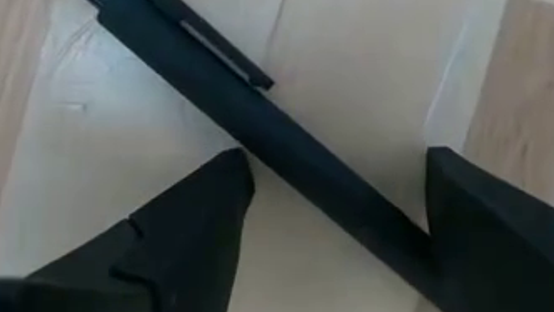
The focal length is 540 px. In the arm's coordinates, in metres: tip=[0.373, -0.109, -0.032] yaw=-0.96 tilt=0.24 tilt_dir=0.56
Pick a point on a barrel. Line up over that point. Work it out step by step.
Barrel: pixel (391, 231)
Going straight down, the gripper lands at: (335, 180)
Offset right in the picture ≈ 0.008 m
Offset up in the picture ≈ -0.003 m
Picture right, in the arm's axes = (cos(yaw), sin(yaw)) = (cos(-0.96), sin(-0.96)) = (0.574, -0.819)
Picture up, in the arm's axes = (-sin(yaw), cos(yaw)) = (0.819, 0.574)
Move = offset right × picture right + offset up × picture up = 0.008 × (0.574, -0.819) + (-0.003) × (0.819, 0.574) = (0.002, -0.008) m
New position = tip + move = (0.373, -0.109) + (0.002, -0.008) = (0.375, -0.117) m
Distance to move = √(0.002² + (-0.008)²) = 0.008 m
Lined up to begin with (within 0.02 m)? 0.008 < 0.02, so yes
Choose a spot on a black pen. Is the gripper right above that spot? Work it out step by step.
Black pen: pixel (232, 97)
Going straight down, the gripper lands at: (335, 180)
Offset right in the picture ≈ -0.019 m
Offset up in the picture ≈ 0.020 m
Picture right, in the arm's axes = (cos(yaw), sin(yaw)) = (cos(-0.96), sin(-0.96)) = (0.574, -0.819)
Picture up, in the arm's axes = (-sin(yaw), cos(yaw)) = (0.819, 0.574)
Move = offset right × picture right + offset up × picture up = -0.019 × (0.574, -0.819) + 0.020 × (0.819, 0.574) = (0.005, 0.027) m
New position = tip + move = (0.373, -0.109) + (0.005, 0.027) = (0.378, -0.082) m
Distance to move = √(0.005² + 0.027²) = 0.027 m
Lined up (within 0.02 m)? 0.027 ≥ 0.02, so no
